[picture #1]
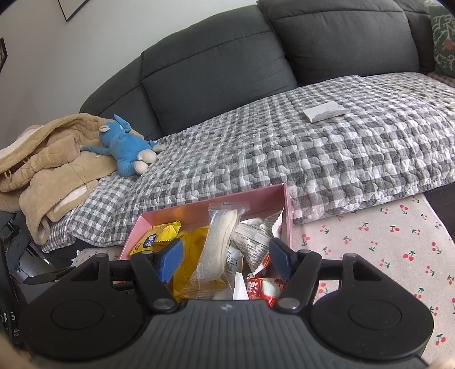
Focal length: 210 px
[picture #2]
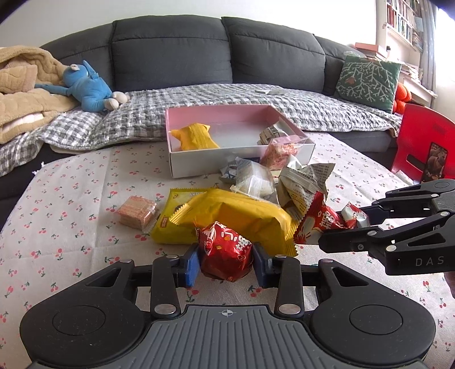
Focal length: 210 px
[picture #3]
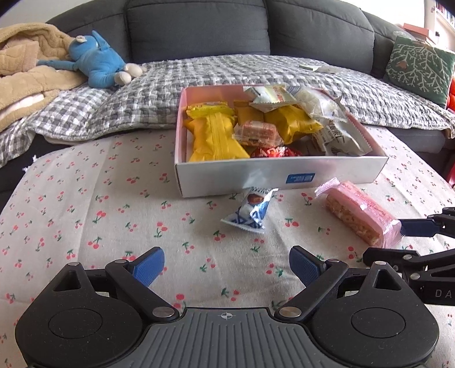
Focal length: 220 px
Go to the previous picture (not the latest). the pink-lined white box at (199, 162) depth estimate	31 centimeters.
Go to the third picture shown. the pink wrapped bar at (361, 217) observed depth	17 centimeters.
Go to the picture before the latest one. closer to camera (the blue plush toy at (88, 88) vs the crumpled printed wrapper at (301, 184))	The crumpled printed wrapper.
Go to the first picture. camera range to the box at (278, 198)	27 centimeters.
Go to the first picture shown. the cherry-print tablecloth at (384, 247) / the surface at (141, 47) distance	122 centimeters.
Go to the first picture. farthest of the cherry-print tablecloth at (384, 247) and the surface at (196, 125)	The surface at (196, 125).
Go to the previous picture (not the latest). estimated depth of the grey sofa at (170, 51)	77 centimeters.
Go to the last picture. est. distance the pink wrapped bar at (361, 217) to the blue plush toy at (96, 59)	74 centimeters.
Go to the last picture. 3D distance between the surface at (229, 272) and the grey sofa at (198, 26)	85 centimeters.
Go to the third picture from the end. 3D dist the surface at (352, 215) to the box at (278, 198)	11 centimeters.
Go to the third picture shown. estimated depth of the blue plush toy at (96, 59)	49 centimeters.
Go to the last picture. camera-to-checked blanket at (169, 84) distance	38 centimeters.
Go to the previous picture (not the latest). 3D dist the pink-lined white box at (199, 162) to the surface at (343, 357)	30 centimeters.
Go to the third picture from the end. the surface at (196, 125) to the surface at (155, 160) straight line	21 centimeters.
